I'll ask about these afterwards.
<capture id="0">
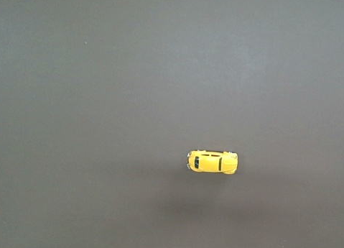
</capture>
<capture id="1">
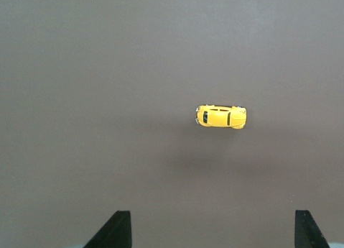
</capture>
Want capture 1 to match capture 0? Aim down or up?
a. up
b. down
a.
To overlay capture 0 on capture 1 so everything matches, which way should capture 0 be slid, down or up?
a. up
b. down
a.
